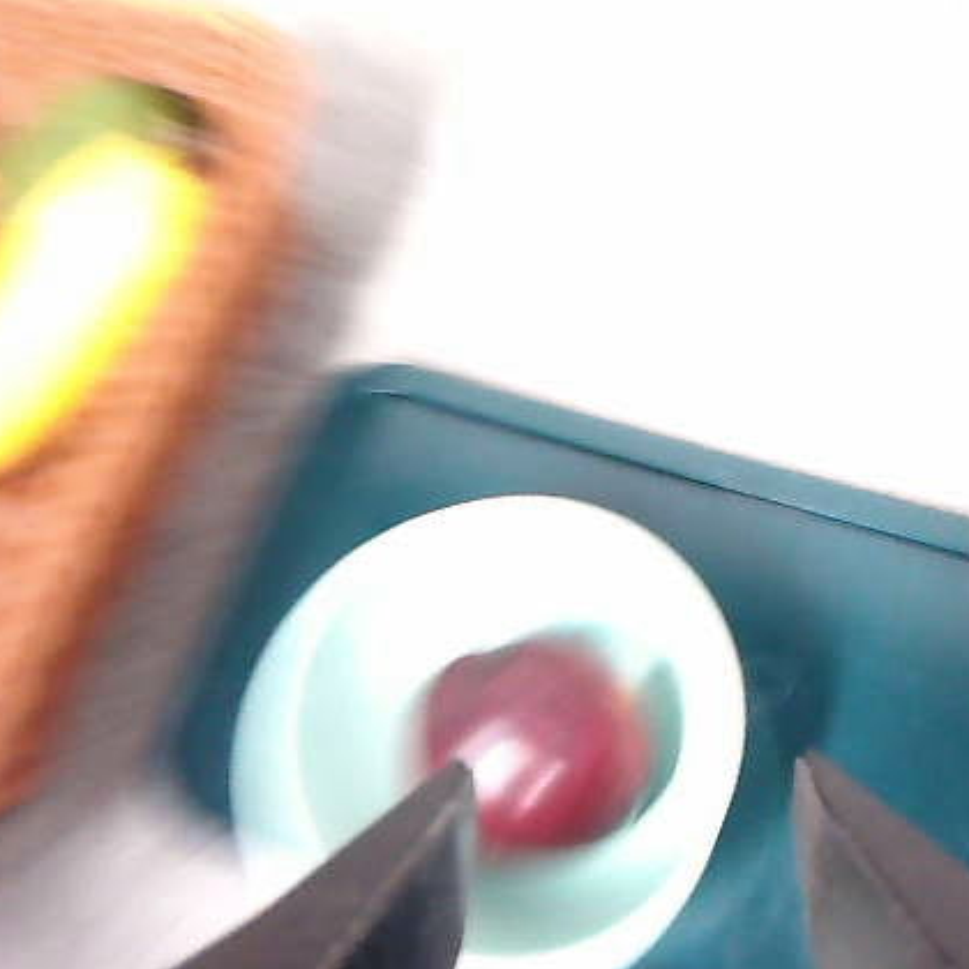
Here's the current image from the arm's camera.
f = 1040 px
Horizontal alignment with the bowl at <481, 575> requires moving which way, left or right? The bowl? left.
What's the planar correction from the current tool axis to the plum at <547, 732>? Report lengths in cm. The alignment correction needed for the plum at <547, 732> in the gripper frame is 2.0 cm to the left and 5.7 cm down.
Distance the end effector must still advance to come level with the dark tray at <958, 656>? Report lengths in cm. 15.4 cm more.
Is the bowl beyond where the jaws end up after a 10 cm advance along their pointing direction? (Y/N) Y
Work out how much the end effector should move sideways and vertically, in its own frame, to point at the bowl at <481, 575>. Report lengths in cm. The gripper should go 4.1 cm to the left and 3.7 cm down.
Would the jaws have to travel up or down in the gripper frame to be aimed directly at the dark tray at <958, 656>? Move down.
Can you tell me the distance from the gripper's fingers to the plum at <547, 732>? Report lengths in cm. The plum at <547, 732> is 12.2 cm away.
